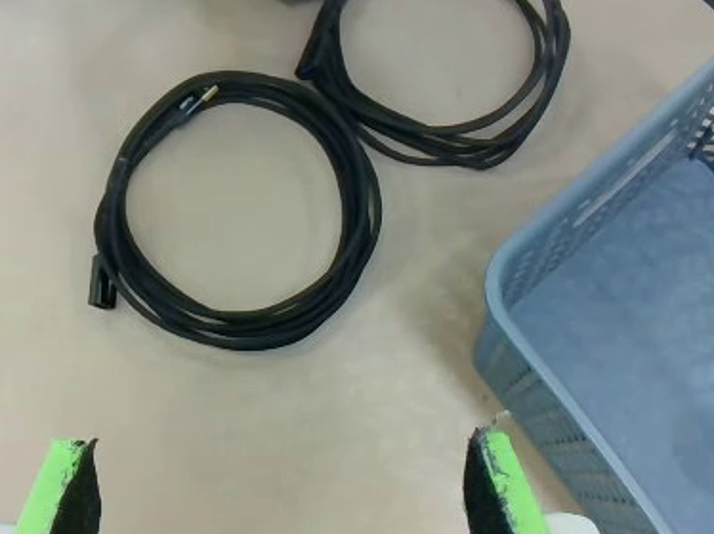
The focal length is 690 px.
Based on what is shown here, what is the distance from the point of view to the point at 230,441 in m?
0.362

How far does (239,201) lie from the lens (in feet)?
1.317

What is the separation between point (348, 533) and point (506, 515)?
0.848 ft

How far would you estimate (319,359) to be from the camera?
1.227ft

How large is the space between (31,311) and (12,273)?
30 millimetres

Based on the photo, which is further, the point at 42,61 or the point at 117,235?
the point at 42,61

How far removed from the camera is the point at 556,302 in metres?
0.378

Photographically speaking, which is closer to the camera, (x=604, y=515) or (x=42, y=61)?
(x=604, y=515)

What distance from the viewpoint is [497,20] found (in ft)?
1.427

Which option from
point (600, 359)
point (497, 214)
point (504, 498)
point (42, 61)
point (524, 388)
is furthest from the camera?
point (42, 61)

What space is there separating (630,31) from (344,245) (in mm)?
252

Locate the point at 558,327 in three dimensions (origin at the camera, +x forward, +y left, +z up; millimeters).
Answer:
(374, -113, -33)

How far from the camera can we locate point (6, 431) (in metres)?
0.363

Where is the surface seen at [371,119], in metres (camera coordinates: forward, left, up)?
(0.402, -0.009, 0.087)

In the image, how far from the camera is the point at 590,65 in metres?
0.424

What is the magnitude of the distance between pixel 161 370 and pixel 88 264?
8.2 centimetres

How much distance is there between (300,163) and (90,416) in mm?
193

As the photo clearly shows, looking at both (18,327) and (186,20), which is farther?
(186,20)

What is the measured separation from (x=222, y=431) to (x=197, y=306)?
0.071 m

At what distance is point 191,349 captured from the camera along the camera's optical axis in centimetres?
37.6

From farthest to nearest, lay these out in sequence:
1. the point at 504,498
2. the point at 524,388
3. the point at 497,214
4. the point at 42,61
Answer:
the point at 42,61, the point at 497,214, the point at 524,388, the point at 504,498

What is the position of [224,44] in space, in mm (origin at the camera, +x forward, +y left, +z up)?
(435, 86, 148)

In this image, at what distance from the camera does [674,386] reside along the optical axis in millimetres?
363
